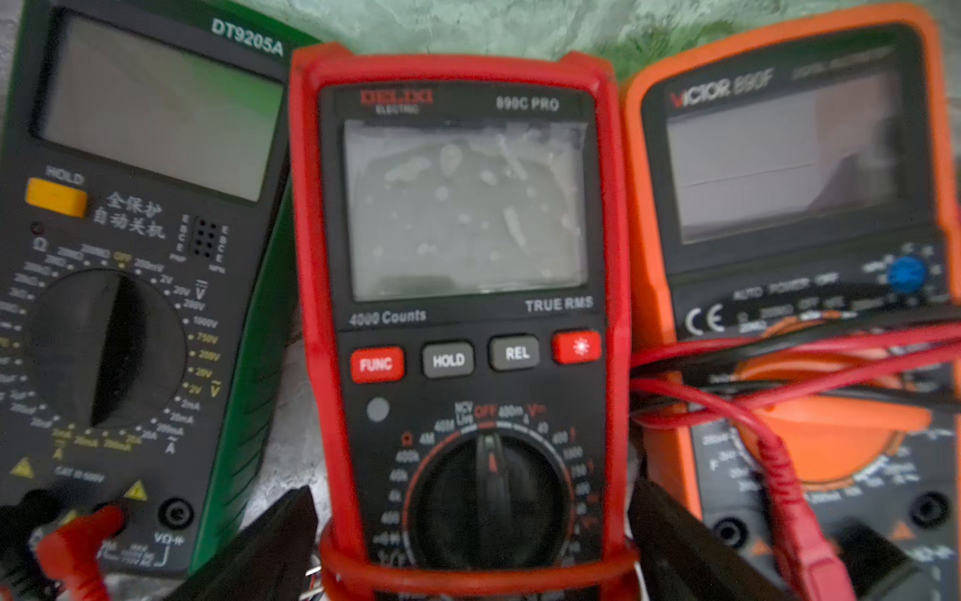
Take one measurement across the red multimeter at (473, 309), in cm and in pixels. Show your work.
Actual size ~ 7.1 cm
Endpoints: (303, 316), (628, 303)
Size in pixels = sqrt((628 - 303)**2 + (316 - 303)**2) = 325 px
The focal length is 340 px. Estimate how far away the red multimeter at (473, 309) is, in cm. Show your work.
Distance from the camera = focal length * actual size / size in pixels = 340 * 7.1 / 325 = 7.4 cm
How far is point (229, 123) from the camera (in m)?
0.098
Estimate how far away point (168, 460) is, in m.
0.102
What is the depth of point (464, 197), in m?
0.075
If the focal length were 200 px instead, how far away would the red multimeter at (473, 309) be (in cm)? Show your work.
Distance from the camera = focal length * actual size / size in pixels = 200 * 7.1 / 325 = 4.4 cm
